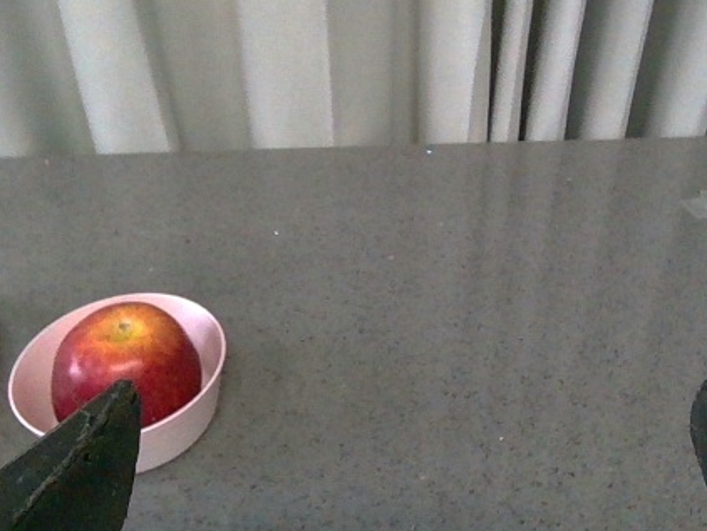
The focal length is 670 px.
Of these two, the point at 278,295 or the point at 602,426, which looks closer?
the point at 602,426

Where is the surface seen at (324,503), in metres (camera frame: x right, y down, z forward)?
(-0.015, 0.125, 0.353)

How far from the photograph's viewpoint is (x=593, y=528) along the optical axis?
13.25 inches

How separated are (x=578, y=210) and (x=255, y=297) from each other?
306 millimetres

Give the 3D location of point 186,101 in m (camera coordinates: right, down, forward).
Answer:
(-0.178, -0.176, 0.711)

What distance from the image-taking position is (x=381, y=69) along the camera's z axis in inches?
26.66

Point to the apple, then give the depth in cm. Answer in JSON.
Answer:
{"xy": [124, 359], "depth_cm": 34.5}

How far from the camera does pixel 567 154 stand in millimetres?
702

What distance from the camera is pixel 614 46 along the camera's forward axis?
647mm

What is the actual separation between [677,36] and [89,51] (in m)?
0.582

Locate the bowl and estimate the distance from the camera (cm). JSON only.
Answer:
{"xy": [198, 417], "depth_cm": 37.2}

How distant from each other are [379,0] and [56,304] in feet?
1.311

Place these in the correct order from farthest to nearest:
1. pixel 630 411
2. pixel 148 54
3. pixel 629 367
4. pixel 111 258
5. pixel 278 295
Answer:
pixel 148 54 > pixel 111 258 > pixel 278 295 > pixel 629 367 > pixel 630 411

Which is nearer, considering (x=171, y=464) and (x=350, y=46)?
(x=171, y=464)

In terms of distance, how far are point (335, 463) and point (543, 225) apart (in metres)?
0.309

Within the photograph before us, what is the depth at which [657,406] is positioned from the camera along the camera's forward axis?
40.3cm

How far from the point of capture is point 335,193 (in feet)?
2.092

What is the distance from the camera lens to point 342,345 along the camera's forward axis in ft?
1.495

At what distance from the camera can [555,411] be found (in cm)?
40.1
